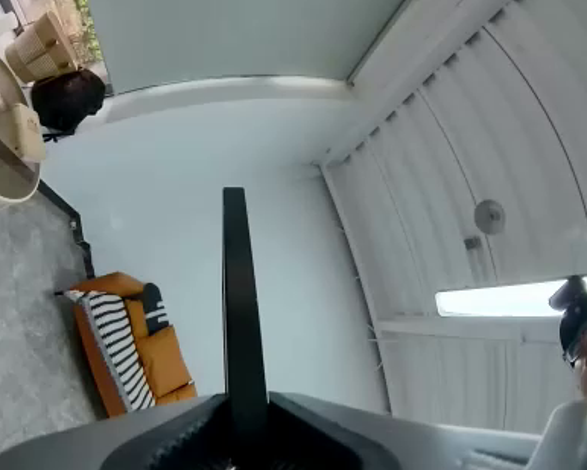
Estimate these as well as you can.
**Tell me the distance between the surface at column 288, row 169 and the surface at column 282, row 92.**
Approx. 1074 millimeters

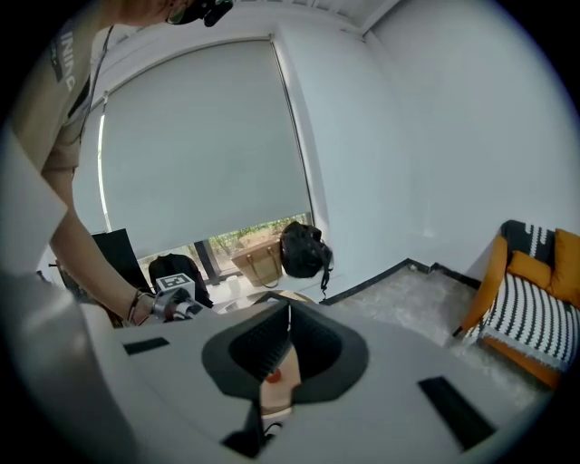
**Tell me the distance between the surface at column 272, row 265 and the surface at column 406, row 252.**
Approx. 1348 millimeters

